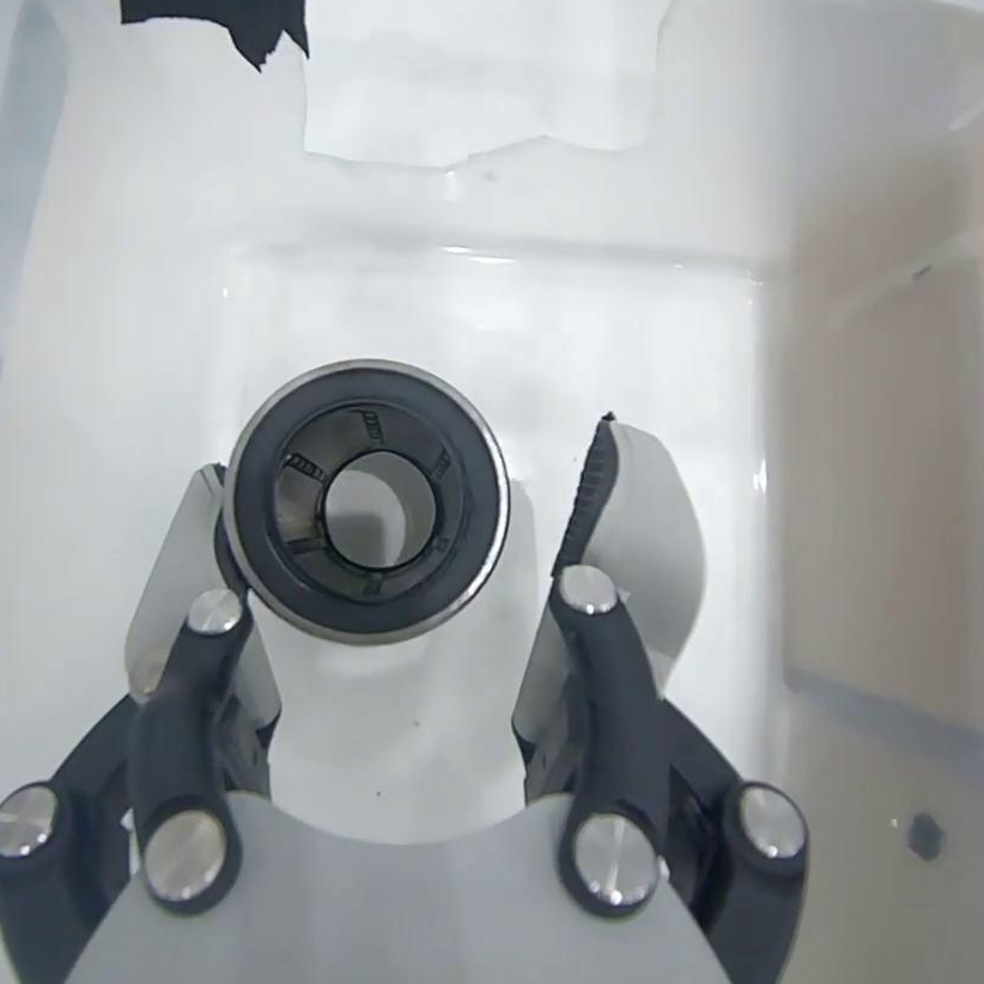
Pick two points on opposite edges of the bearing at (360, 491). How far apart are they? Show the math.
Real size ≈ 5.0 cm
Edge pixels: (302, 375), (429, 629)
Size in the image = √((429 - 302)² + (629 - 375)²) = 284 px
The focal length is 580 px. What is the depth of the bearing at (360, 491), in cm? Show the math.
Distance from the camera = focal length · real size / size in the image = 580 · 5.0 / 284 = 10.2 cm
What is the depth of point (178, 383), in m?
0.171
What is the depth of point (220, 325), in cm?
17.4
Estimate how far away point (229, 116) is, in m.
0.127
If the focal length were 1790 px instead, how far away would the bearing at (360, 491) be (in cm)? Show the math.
Distance from the camera = focal length · real size / size in the image = 1790 · 5.0 / 284 = 31.5 cm
